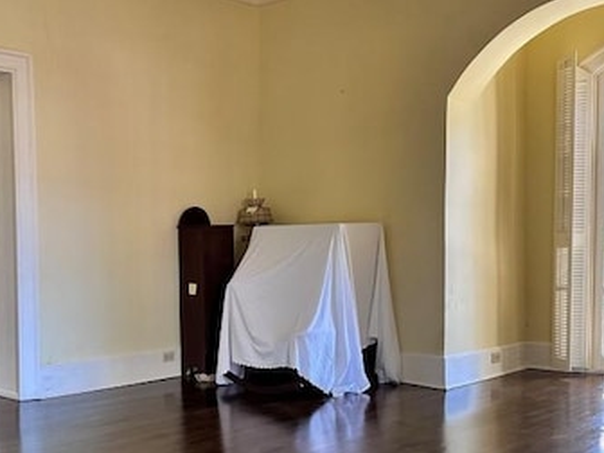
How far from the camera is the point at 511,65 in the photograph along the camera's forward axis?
21.8 feet

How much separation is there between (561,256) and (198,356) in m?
2.95

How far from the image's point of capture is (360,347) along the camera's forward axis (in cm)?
565

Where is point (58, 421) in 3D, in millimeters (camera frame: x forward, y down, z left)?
(4573, 1145, 1429)

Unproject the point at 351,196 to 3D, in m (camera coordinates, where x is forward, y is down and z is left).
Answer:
(6.26, -0.22, -0.36)

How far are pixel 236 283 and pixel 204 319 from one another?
480 mm

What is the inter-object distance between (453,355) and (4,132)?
11.3 ft

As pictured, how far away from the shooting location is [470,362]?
6.00 m

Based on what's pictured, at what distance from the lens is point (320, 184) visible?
644 cm

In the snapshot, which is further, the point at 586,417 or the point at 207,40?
the point at 207,40

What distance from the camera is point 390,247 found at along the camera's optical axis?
6.03 m

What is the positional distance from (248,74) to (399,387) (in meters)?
2.84

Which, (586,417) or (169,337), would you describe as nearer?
(586,417)

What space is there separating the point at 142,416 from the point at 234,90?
2984 millimetres

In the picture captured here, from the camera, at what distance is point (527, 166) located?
6.81 meters

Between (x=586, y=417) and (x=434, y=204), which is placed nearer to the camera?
(x=586, y=417)

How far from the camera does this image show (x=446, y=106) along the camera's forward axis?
5.77m

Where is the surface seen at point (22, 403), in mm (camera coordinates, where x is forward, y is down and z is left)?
(5043, 1150, 1815)

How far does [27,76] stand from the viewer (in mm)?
5214

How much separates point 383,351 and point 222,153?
205cm

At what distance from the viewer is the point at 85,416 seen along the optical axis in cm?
472
